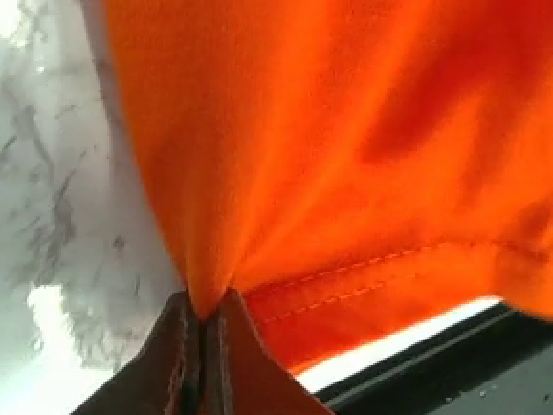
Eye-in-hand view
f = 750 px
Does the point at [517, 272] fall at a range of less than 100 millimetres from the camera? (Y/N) N
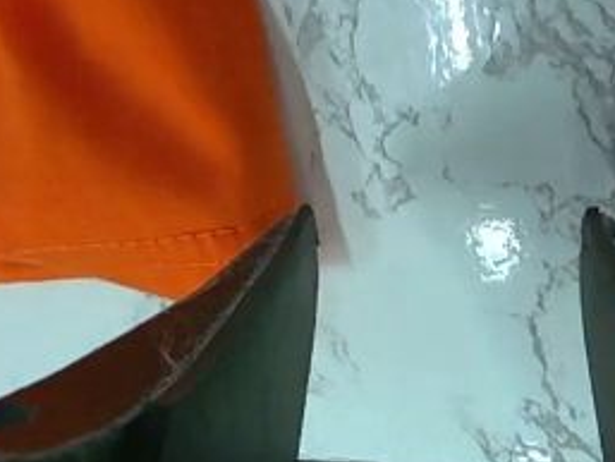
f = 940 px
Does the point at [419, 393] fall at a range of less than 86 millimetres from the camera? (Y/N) N
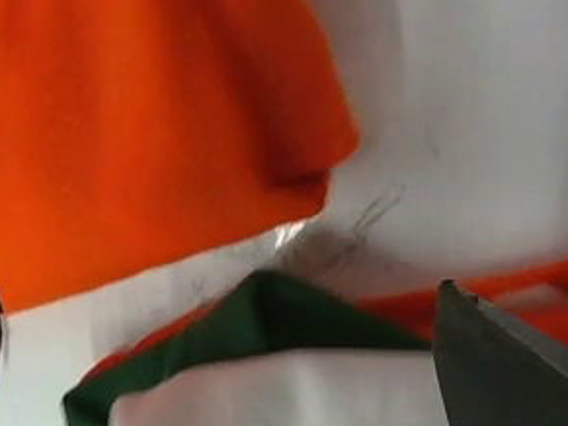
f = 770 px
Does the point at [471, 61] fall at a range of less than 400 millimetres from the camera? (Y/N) Y
